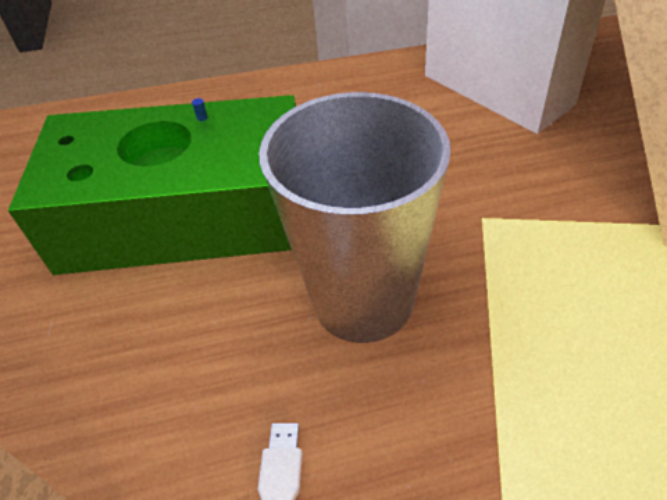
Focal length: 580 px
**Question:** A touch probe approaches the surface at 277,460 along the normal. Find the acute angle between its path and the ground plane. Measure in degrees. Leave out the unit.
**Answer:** 90

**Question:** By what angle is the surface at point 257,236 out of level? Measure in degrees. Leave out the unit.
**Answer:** 90

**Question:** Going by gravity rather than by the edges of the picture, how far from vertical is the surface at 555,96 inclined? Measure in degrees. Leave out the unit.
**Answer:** 0

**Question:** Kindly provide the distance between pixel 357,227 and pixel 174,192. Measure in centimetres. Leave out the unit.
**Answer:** 12.7

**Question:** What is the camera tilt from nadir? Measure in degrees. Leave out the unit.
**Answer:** 42

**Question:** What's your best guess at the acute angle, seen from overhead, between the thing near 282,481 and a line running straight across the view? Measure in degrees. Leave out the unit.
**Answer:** 87

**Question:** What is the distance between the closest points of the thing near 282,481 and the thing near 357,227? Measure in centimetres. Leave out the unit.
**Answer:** 5.0

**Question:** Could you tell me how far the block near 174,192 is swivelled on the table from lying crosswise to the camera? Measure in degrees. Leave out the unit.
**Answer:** 4

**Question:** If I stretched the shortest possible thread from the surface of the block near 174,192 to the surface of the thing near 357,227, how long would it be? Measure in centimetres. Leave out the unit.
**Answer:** 1.7

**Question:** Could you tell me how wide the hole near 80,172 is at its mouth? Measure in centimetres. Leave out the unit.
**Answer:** 1.4

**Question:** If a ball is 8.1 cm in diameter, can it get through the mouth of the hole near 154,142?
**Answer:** No

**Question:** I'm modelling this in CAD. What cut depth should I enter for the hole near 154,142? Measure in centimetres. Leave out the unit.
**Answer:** 1.9

